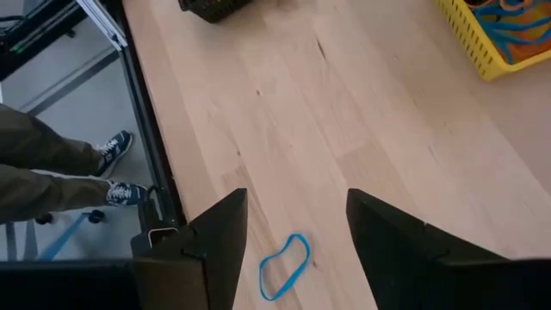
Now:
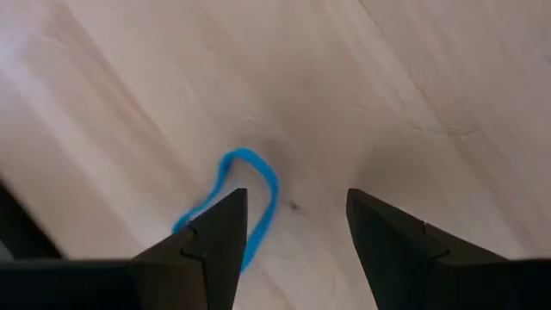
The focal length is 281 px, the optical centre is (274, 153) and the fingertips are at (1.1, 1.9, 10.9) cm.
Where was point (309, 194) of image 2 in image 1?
[322, 259]
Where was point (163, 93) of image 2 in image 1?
[272, 204]
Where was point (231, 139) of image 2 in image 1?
[294, 228]
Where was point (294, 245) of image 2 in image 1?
[311, 284]
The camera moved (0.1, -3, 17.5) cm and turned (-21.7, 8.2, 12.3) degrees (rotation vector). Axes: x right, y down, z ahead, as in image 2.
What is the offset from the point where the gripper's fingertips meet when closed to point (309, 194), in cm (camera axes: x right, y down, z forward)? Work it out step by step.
Match in image 1: (322, 259)
Lens distortion: small
With the camera's turn undone = (322, 259) rotated by (21.7, -8.2, -12.3) degrees = (288, 140)
Parallax in y = 140 - 194 = -54 px
Pixels from centre = 140 - 153 = -13 px
Depth = (focal length * move down - pixels from centre * move ahead) / parallax = (281 * (-3) - (-13) * 17.5) / (-54) = (-843 - (-227.5)) / (-54) = -615.5 / (-54) = 11.4 cm
Right of the camera = (x - centre x) * depth / focal length = (309 - 274) * 11.4 / 281 = 1.4 cm
Down from the camera = (y - centre y) * depth / focal length = (194 - 153) * 11.4 / 281 = 1.7 cm
Offset = (right, down, depth) - fingertips = (1.4, 1.7, 11.4) - (1.1, 1.9, 10.9) = (0.3, -0.2, 0.5) cm
Would the fingertips close on that exact spot? maybe
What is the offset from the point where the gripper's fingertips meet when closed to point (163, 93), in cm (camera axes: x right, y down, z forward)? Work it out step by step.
Match in image 1: (272, 204)
Lens distortion: small
With the camera's turn undone = (272, 204) rotated by (21.7, -8.2, -12.3) degrees = (231, 101)
Parallax in x = 231 - 163 = 68 px
Pixels from centre = 231 - 274 = -43 px
Depth = (focal length * move right - pixels from centre * move ahead) / parallax = (281 * 0.1 - (-43) * 17.5) / 68 = (28.1 - (-752.5)) / 68 = 780.6 / 68 = 11.5 cm
Right of the camera = (x - centre x) * depth / focal length = (163 - 274) * 11.5 / 281 = -4.5 cm
Down from the camera = (y - centre y) * depth / focal length = (93 - 153) * 11.5 / 281 = -2.5 cm
Offset = (right, down, depth) - fingertips = (-4.5, -2.5, 11.5) - (1.1, 1.9, 10.9) = (-5.6, -4.4, 0.6) cm
Would the fingertips close on that exact spot? no
